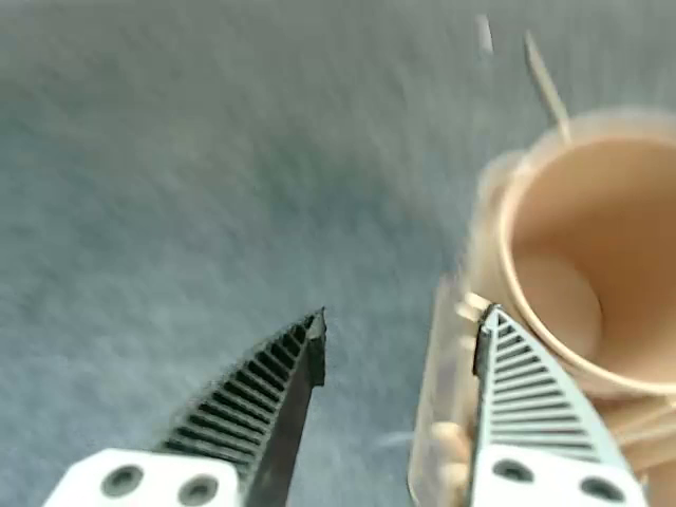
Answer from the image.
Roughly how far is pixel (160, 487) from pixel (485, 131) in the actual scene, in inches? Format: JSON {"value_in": 13.2}
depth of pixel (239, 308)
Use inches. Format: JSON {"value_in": 12.8}
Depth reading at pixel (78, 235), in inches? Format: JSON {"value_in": 13.6}
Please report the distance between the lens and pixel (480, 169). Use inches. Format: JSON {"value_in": 13.6}
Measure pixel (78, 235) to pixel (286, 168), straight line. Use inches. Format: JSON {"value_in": 6.2}
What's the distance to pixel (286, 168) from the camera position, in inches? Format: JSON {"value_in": 13.9}
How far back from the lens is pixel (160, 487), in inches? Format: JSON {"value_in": 2.8}
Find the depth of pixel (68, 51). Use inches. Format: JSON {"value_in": 14.8}
